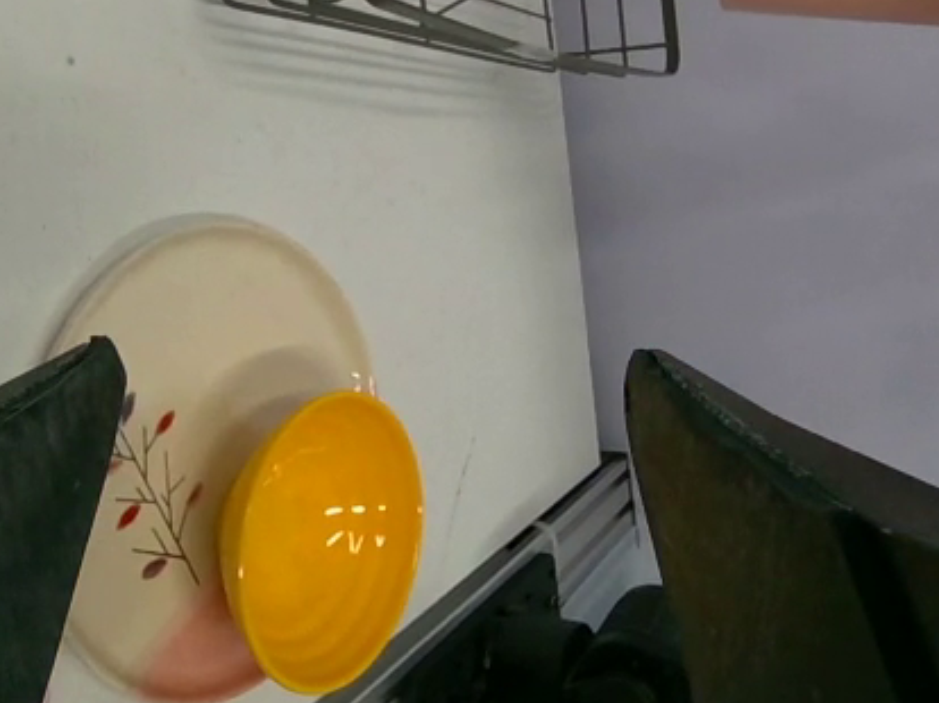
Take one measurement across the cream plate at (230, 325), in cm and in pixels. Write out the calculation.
True size ~ 20.0 cm
Edges: (97, 670), (263, 228)
Size in pixels = sqrt((263 - 97)**2 + (670 - 228)**2) = 472 px
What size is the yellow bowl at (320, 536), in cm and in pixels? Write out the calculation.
True size ~ 12.4 cm
Edges: (322, 397), (322, 692)
Size in pixels = 692 - 397 = 295 px
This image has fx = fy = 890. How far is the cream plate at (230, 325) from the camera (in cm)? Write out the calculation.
Depth = focal length * true size / size in pixels = 890 * 20.0 / 472 = 37.7 cm
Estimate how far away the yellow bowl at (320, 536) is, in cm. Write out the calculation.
Depth = focal length * true size / size in pixels = 890 * 12.4 / 295 = 37.4 cm
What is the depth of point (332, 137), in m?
0.493
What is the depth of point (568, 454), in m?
0.733
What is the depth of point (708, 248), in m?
0.760
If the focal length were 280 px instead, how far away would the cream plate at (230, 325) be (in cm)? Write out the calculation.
Depth = focal length * true size / size in pixels = 280 * 20.0 / 472 = 11.9 cm
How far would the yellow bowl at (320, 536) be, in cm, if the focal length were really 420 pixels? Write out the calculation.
Depth = focal length * true size / size in pixels = 420 * 12.4 / 295 = 17.7 cm
